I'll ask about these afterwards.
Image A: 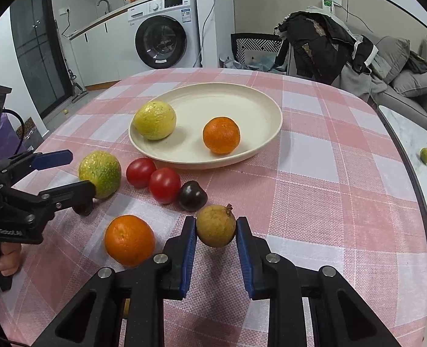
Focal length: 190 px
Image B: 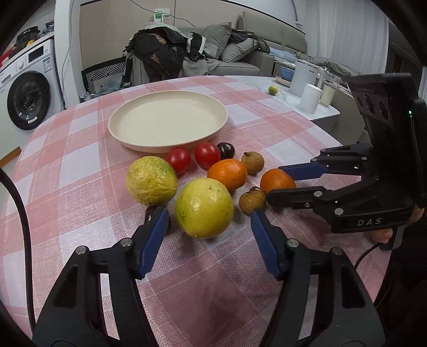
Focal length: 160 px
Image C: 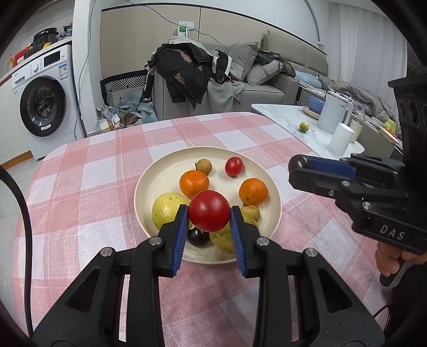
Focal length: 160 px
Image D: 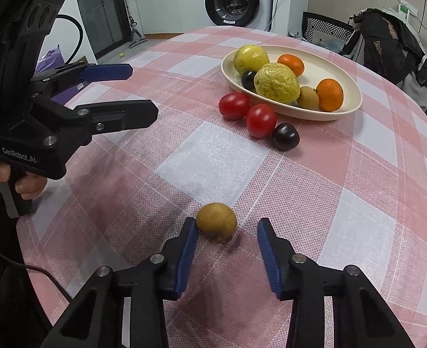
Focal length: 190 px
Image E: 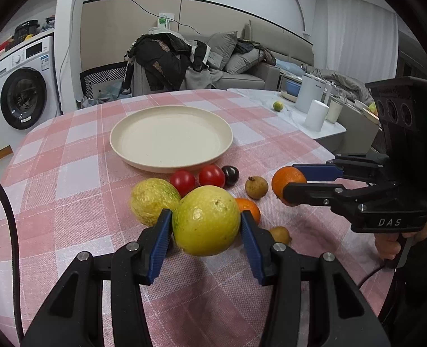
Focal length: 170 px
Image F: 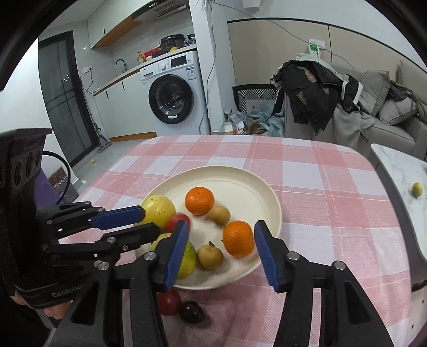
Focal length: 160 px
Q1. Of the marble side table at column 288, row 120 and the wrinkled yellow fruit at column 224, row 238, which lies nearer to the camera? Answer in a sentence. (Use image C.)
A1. Checking the marble side table at column 288, row 120 against the wrinkled yellow fruit at column 224, row 238, the one with less depth is the wrinkled yellow fruit.

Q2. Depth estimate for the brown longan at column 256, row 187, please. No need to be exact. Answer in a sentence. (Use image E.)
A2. By my estimate, the brown longan at column 256, row 187 is 19 centimeters from the camera.

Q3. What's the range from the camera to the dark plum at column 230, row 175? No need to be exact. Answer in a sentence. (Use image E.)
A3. The distance from the camera to the dark plum at column 230, row 175 is 21 centimeters.

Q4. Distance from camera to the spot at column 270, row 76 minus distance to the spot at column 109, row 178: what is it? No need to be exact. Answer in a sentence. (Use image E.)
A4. From the camera, the spot at column 270, row 76 is more distant than the spot at column 109, row 178 by 126 centimeters.

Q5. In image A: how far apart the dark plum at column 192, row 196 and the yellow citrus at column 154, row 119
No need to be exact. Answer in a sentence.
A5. The distance from the dark plum at column 192, row 196 to the yellow citrus at column 154, row 119 is 11 centimeters.

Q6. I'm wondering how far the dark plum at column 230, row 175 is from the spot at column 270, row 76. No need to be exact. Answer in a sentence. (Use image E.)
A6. distance from the spot at column 270, row 76 to the dark plum at column 230, row 175 is roughly 167 centimeters

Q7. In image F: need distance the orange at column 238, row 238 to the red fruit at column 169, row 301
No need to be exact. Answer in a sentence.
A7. In the real scene, the orange at column 238, row 238 and the red fruit at column 169, row 301 are separated by 9 centimeters, point to point.

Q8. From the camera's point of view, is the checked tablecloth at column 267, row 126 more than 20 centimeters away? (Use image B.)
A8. yes

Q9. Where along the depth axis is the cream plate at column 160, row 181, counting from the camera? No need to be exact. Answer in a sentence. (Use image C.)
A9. The cream plate at column 160, row 181 sits 24 centimeters from the camera.

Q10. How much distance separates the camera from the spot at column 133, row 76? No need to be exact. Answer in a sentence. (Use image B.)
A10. By my estimate, the spot at column 133, row 76 is 115 centimeters from the camera.

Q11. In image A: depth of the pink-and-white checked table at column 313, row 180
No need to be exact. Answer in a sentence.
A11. The range from the camera to the pink-and-white checked table at column 313, row 180 is 17 centimeters.

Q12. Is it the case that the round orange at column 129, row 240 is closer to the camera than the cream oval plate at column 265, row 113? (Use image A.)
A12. yes

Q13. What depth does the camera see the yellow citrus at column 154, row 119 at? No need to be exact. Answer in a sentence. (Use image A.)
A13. Seen from the camera, the yellow citrus at column 154, row 119 lies at a depth of 20 centimeters.

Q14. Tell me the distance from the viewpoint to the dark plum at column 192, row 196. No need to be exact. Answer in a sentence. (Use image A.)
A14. The camera is separated from the dark plum at column 192, row 196 by 15 centimeters.

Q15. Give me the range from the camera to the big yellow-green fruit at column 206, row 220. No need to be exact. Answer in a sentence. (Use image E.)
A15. The big yellow-green fruit at column 206, row 220 has a depth from the camera of 10 centimeters.

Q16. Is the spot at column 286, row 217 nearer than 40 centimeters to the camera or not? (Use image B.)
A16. yes

